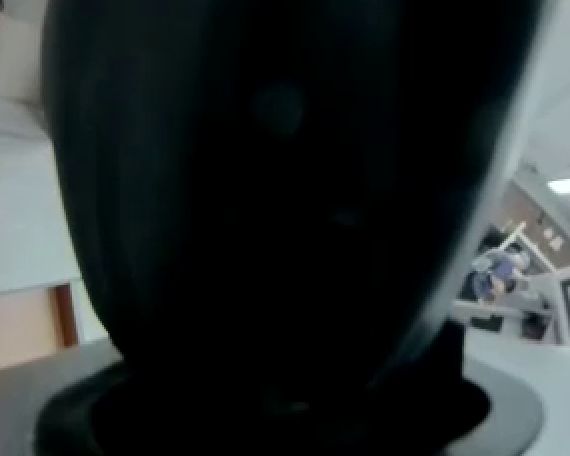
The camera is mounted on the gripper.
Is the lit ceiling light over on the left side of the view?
No, it's on the right.
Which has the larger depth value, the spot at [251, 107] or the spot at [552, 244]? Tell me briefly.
Farther: the spot at [552, 244]
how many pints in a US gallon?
8 pints
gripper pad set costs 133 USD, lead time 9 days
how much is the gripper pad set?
The gripper pad set costs 133 USD.
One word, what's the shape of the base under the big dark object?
Round
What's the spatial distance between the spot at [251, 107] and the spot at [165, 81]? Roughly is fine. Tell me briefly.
Around 19 mm.
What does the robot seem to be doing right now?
It's not clear, but the camera is right up against a big dark object, maybe to grasp or move it.
